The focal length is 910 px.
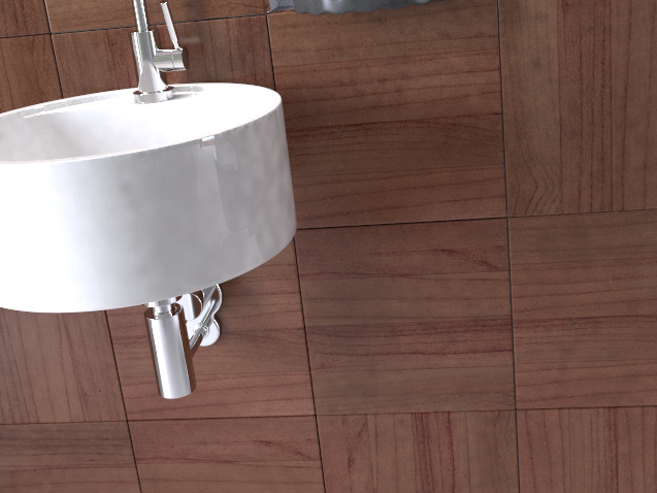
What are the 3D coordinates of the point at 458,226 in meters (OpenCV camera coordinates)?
(0.19, -0.03, 1.33)

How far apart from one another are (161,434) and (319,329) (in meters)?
0.34

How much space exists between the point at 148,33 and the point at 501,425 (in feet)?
2.61

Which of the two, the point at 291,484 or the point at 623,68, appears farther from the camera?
the point at 291,484

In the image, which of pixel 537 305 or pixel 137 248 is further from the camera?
pixel 537 305

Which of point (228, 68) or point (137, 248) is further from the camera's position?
point (228, 68)

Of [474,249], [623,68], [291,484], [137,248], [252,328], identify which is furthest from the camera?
[291,484]

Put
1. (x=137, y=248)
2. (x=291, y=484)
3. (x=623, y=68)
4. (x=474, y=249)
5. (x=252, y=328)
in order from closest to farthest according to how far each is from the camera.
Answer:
(x=137, y=248)
(x=623, y=68)
(x=474, y=249)
(x=252, y=328)
(x=291, y=484)

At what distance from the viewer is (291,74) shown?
4.21 feet

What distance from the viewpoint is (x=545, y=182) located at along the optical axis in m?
1.29

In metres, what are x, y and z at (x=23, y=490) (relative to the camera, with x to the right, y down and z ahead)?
(-0.53, 0.42, 1.60)

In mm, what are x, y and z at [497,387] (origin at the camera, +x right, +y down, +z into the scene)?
(261, 217, 1417)

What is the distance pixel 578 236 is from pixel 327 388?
0.46 m

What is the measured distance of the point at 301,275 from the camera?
1.39 m

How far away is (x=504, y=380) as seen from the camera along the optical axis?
55.5 inches

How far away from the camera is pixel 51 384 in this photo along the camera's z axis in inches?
59.8

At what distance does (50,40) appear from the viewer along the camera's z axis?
4.29ft

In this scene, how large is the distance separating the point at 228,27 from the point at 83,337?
0.56 m

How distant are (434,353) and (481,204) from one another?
25 cm

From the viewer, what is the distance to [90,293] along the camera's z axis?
98cm

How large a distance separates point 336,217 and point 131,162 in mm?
469

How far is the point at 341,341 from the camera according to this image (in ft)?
4.67

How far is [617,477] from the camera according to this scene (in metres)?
1.45
